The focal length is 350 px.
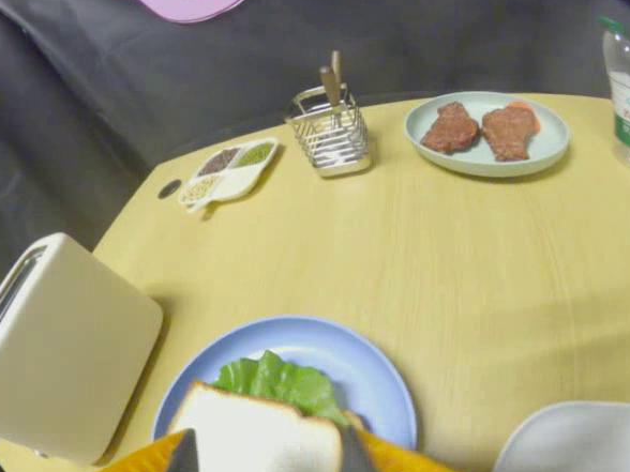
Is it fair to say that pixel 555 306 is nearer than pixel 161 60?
Yes

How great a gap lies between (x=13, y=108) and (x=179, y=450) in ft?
3.274

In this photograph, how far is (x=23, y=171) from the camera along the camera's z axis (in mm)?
628

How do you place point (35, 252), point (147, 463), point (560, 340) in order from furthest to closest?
point (35, 252)
point (560, 340)
point (147, 463)

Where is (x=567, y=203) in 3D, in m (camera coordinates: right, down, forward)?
(0.249, -0.052, 0.282)

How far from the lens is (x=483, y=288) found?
26.0 centimetres

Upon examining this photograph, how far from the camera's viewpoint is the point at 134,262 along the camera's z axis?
50.5 cm

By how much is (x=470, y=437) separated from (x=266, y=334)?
18.8cm

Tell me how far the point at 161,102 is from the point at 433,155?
2.301ft

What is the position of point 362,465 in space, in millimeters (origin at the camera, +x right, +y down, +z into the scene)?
(20, 91, 98)

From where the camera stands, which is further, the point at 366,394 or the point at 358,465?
the point at 366,394

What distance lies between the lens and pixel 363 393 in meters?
0.222

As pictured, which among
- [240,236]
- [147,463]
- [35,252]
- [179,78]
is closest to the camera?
[147,463]

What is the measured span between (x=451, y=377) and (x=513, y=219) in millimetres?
178

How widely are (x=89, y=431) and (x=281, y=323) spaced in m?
0.234

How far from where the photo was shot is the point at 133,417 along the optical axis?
0.283m

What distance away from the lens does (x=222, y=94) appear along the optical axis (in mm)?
742

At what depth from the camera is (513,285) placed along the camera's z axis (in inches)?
9.84

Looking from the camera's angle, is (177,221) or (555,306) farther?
(177,221)

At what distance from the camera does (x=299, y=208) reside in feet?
1.414

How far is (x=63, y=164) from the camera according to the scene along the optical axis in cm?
72.3

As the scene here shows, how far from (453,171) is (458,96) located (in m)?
0.180

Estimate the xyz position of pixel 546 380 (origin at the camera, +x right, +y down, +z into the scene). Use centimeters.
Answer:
(16.6, 10.2, 18.5)
